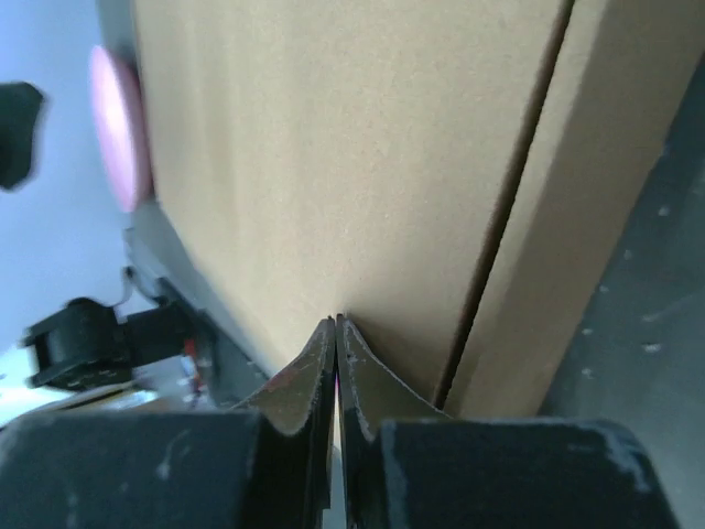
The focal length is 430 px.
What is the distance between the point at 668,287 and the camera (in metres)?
0.122

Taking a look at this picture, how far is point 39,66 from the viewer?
589mm

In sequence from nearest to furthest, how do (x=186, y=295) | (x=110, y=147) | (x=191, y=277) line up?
(x=191, y=277), (x=186, y=295), (x=110, y=147)

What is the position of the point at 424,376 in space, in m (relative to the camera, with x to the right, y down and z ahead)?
(0.020, 0.030, 0.121)

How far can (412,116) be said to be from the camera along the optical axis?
4.18 inches

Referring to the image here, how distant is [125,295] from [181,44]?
0.615 metres

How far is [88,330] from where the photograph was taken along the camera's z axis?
43.8 centimetres

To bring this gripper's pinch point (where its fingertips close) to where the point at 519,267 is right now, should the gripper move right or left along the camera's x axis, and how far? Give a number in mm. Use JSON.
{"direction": "right", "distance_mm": 41}

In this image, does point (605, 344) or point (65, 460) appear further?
point (605, 344)

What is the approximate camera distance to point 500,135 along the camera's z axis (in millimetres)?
87

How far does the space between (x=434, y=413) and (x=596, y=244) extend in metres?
0.077

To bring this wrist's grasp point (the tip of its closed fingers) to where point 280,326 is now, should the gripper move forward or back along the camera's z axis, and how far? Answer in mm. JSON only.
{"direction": "forward", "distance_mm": 62}

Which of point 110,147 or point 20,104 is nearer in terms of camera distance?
point 20,104

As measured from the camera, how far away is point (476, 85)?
0.089m

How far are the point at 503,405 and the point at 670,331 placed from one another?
0.052 metres

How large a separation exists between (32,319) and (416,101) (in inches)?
31.55

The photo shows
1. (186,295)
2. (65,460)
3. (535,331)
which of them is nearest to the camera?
(65,460)

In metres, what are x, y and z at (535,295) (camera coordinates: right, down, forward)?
(0.047, 0.007, 0.110)

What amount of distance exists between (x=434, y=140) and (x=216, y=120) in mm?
167

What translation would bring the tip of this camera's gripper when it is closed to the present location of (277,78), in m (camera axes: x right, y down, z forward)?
(-0.025, -0.092, 0.014)

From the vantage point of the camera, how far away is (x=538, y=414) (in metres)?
0.164

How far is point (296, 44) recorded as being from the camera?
0.146m

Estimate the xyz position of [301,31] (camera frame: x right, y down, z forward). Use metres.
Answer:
(-0.017, -0.079, 0.142)

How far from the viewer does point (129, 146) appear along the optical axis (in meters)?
0.472

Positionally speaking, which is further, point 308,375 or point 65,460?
point 308,375

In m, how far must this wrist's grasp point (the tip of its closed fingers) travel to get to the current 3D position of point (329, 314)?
0.017

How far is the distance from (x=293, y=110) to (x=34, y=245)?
2.250 feet
